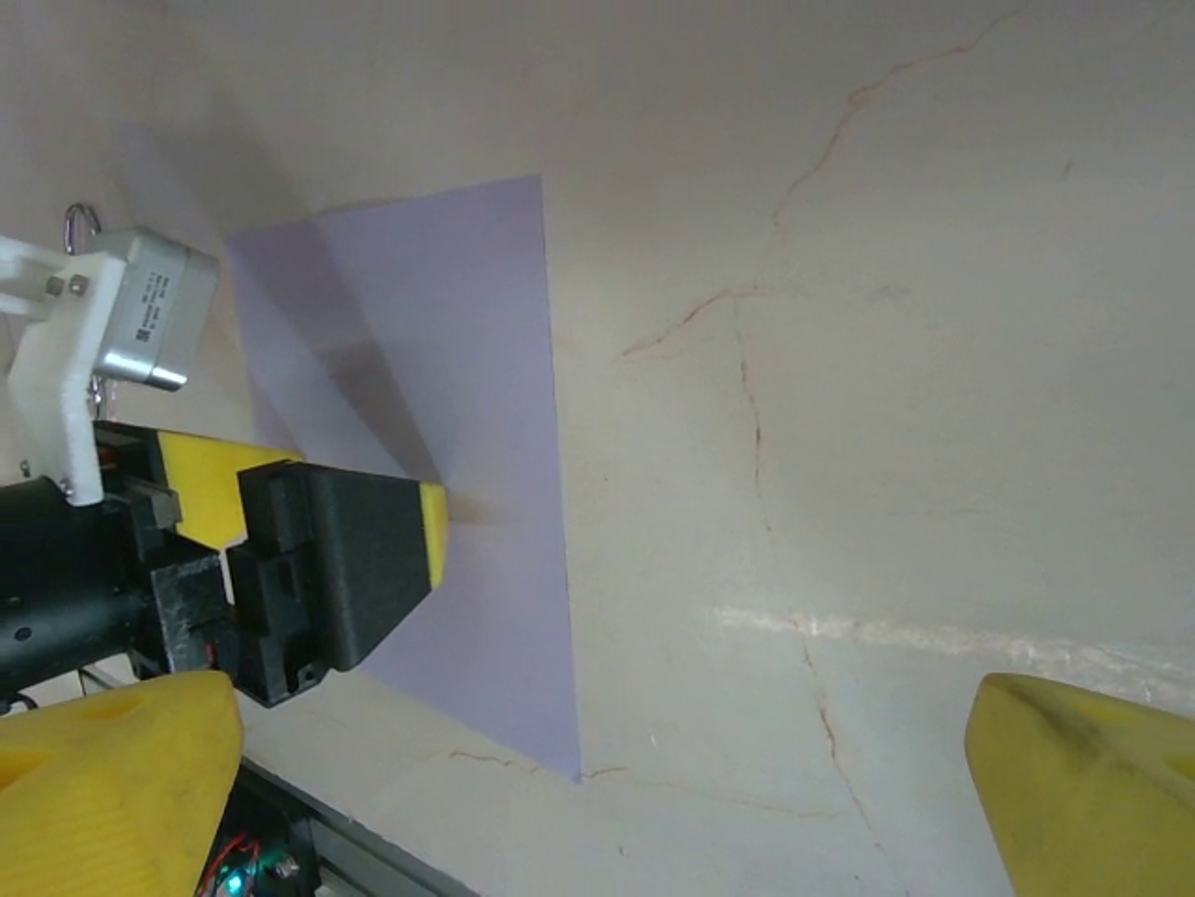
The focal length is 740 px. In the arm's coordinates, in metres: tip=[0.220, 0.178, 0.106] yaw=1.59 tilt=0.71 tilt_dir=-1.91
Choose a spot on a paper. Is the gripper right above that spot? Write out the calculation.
Paper: at (396, 331)
Spot straight below the gripper: (868, 520)
Offset right in the image ~ -0.169 m
Offset up in the image ~ 0.033 m
Image right, in the arm's axes = (cos(yaw), sin(yaw)) = (cos(1.59), sin(1.59)) = (-0.019, 1.000)
Image up, in the arm's axes = (-sin(yaw), cos(yaw)) = (-1.000, -0.019)
Move = offset right * image right + offset up * image up = -0.169 * (-0.019, 1.000) + 0.033 * (-1.000, -0.019) = (-0.030, -0.170) m
Target = tip + move = (0.220, 0.178) + (-0.030, -0.170) = (0.190, 0.008) m
Distance to move = sqrt((-0.030)**2 + (-0.170)**2) = 0.173 m
Lined up (within 0.02 m)? 0.173 >= 0.02, so no
